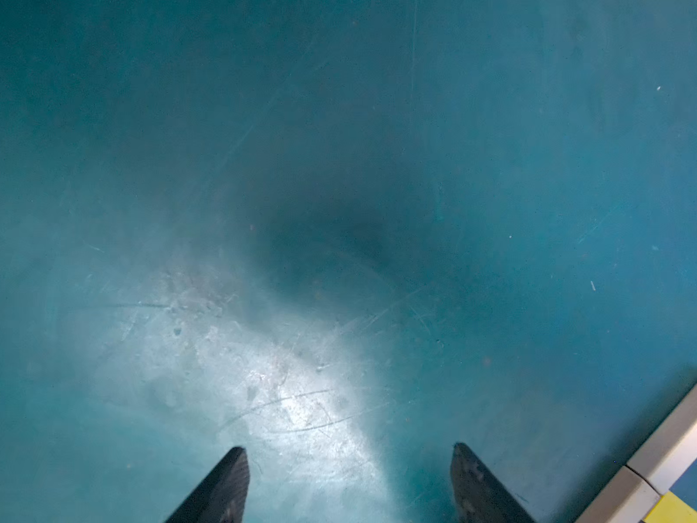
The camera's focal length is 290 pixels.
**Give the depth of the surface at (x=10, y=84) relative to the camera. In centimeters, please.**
10.1 centimeters

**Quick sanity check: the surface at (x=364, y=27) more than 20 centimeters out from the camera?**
No

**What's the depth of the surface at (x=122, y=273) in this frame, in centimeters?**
11.9 centimeters

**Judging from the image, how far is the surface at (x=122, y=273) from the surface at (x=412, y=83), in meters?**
0.142 meters

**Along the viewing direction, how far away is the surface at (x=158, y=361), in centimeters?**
12.9 centimeters

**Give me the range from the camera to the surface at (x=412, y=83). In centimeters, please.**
12.7 centimeters

